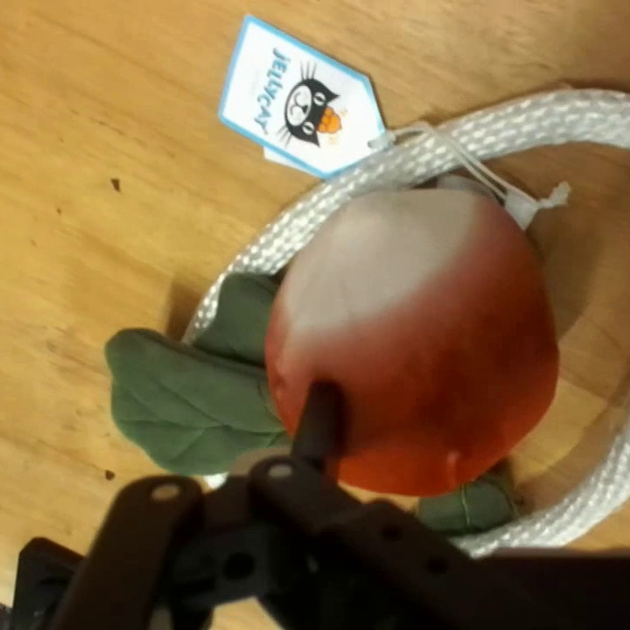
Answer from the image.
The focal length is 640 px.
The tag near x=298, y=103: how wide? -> 4.7 cm
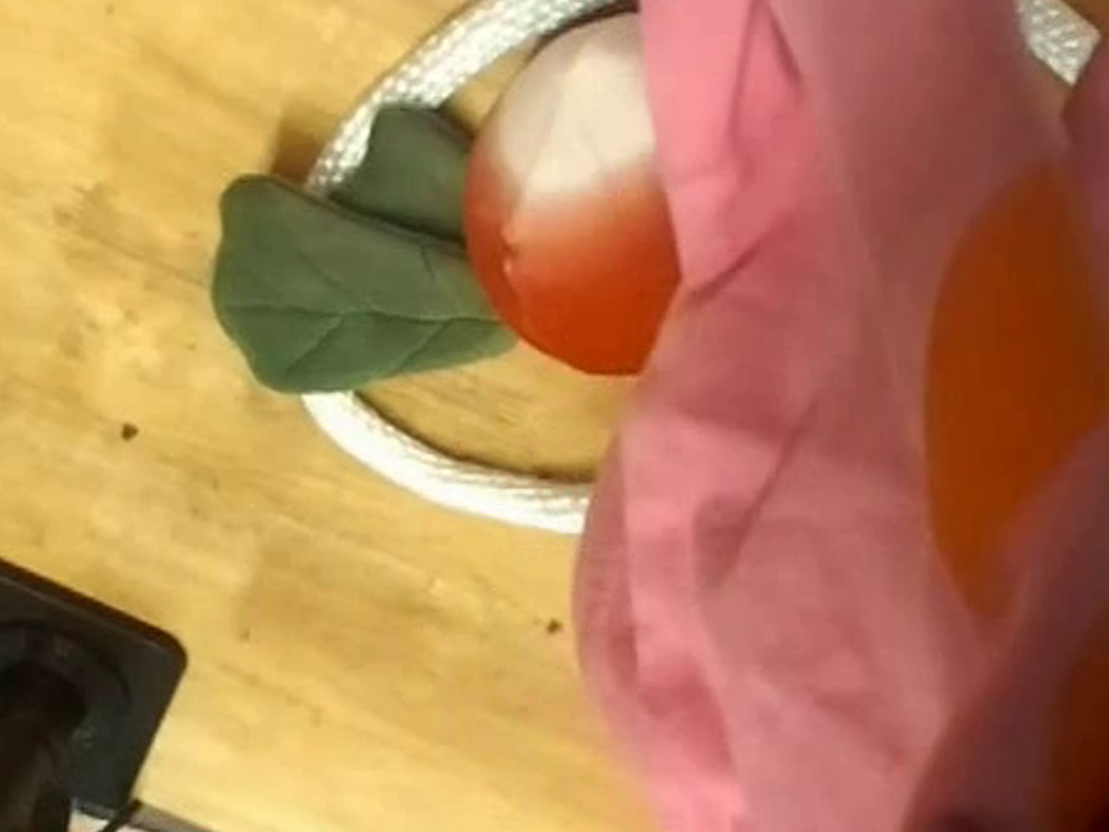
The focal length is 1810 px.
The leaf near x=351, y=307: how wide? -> 7.0 cm
